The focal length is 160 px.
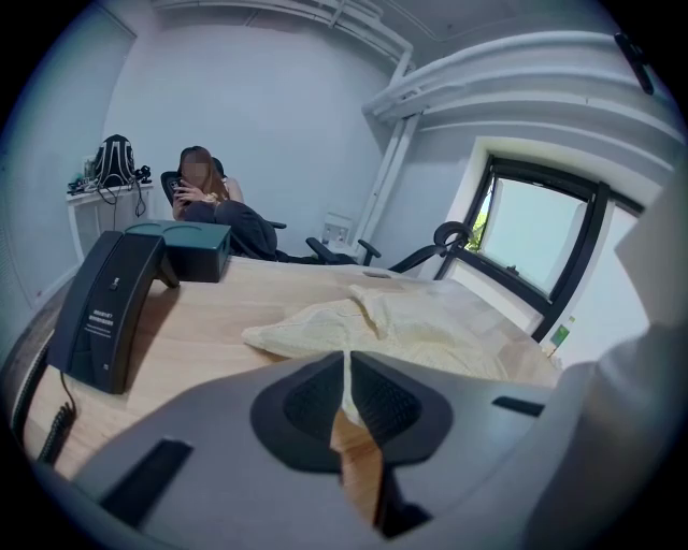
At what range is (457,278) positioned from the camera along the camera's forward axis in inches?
49.05

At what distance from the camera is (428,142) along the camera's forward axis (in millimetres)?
1200

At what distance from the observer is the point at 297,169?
4.655 feet

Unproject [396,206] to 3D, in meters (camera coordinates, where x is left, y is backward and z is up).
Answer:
(-0.531, -1.569, 0.698)

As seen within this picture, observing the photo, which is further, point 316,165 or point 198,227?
point 316,165

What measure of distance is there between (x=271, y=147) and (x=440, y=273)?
1.953m

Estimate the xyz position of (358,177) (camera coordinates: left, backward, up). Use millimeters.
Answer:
(-155, -1692, 1103)

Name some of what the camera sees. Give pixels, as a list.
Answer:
- pants [409,328]

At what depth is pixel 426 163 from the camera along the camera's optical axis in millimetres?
1237

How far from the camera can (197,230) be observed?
0.829ft

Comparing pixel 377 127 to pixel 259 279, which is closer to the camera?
pixel 259 279

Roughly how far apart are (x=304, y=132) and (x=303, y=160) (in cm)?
28.5

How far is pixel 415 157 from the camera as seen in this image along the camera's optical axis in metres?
1.356

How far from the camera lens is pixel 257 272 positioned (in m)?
0.329

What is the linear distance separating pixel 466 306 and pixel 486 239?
1169mm

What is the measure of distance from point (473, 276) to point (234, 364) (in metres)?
1.515

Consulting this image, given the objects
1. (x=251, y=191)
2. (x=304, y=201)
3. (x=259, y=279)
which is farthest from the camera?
(x=304, y=201)

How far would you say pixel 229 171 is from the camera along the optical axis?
3.828 ft
